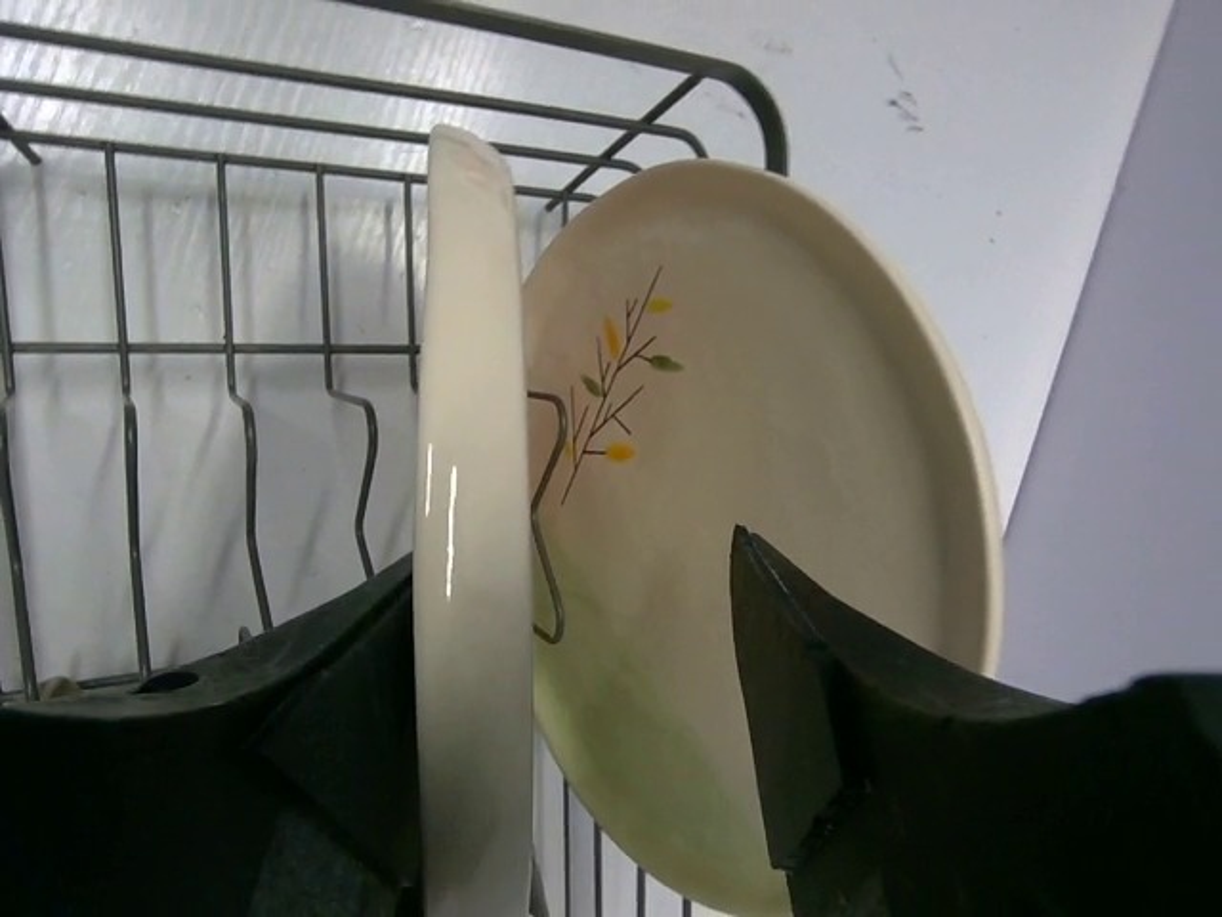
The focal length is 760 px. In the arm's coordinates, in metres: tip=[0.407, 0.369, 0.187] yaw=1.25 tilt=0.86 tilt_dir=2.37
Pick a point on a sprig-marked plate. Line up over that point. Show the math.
Sprig-marked plate: at (749, 373)
Where the gripper would land: (426, 451)
Error right in the image ≈ 0.054 m
Error up in the image ≈ 0.033 m
Image right, in the arm's axes = (cos(yaw), sin(yaw)) = (cos(1.25), sin(1.25)) = (0.315, 0.949)
Image up, in the arm's axes = (-sin(yaw), cos(yaw)) = (-0.949, 0.315)
Move = error right · image right + error up · image up = 0.054 · (0.315, 0.949) + 0.033 · (-0.949, 0.315) = (-0.014, 0.062) m
Target = tip + move = (0.407, 0.369) + (-0.014, 0.062) = (0.393, 0.431) m
Length of the move = √((-0.014)² + 0.062²) = 0.064 m
Lined up before the move (within 0.02 m)? 0.064 ≥ 0.02, so no
